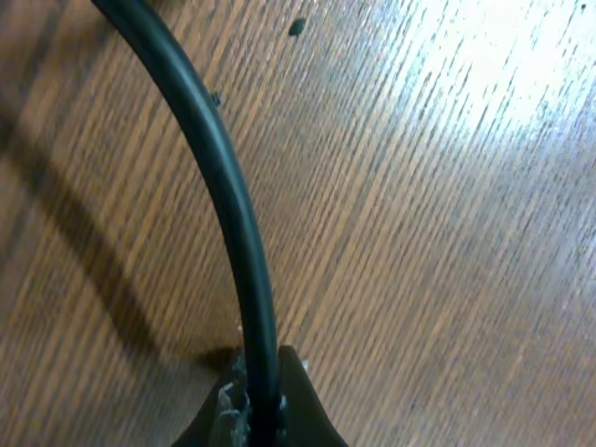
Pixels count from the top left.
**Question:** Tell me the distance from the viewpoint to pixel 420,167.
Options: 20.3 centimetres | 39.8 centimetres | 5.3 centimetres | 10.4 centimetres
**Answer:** 10.4 centimetres

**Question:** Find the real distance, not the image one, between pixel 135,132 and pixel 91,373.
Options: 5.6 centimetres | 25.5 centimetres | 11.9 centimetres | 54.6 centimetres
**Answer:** 5.6 centimetres

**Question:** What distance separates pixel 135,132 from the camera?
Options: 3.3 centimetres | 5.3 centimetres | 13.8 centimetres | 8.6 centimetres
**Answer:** 8.6 centimetres

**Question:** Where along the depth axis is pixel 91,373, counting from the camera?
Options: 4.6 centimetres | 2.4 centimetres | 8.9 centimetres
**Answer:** 8.9 centimetres

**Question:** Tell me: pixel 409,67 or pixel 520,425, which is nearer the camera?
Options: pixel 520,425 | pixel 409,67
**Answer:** pixel 409,67

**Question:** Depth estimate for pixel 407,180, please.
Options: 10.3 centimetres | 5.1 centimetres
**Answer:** 10.3 centimetres

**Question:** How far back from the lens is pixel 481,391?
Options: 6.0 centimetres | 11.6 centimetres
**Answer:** 11.6 centimetres

